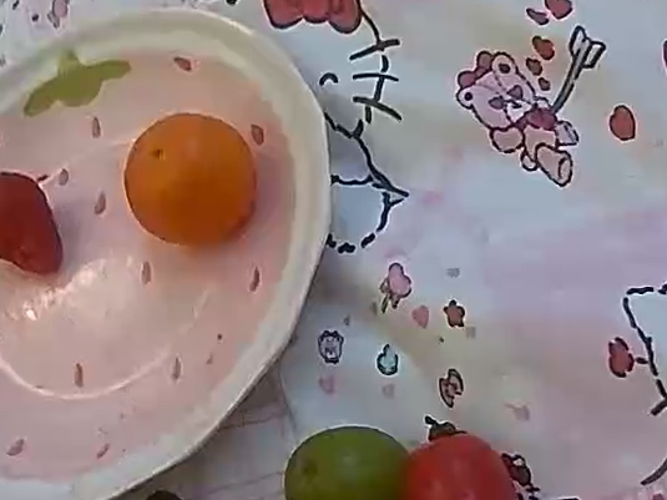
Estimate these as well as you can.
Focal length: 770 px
<question>If you number the objects in this photo along a horizontal line so that the small orange at (192, 178) gets a larger number than the strawberry at (5, 212), do you start counting from the right or left? Return JSON.</question>
<answer>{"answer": "left"}</answer>
<question>Starting at the small orange at (192, 178) in the picture, which direction, left or right, leads horizontally to the strawberry at (5, 212)? Return JSON.</question>
<answer>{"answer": "left"}</answer>
<question>Would panning the wrist camera slightly left bring the pink plate at (19, 393) nearer the image centre? Return JSON.</question>
<answer>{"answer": "yes"}</answer>
